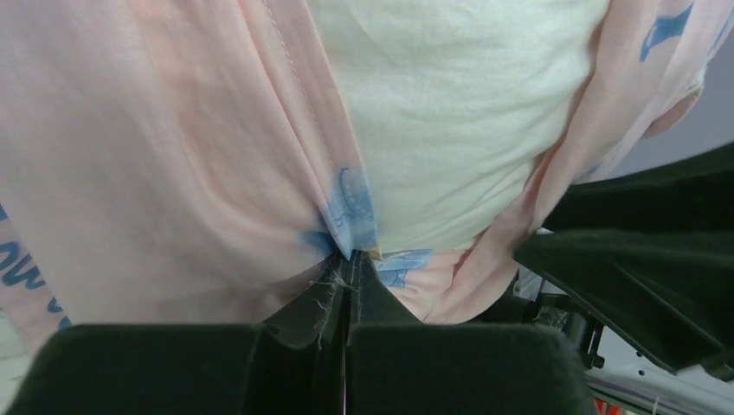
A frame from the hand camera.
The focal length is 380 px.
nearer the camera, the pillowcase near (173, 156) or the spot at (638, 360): The pillowcase near (173, 156).
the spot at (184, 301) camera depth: 13 cm.
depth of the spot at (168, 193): 10 cm.
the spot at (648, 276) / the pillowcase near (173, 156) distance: 17 cm.
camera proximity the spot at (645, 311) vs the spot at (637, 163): The spot at (645, 311).
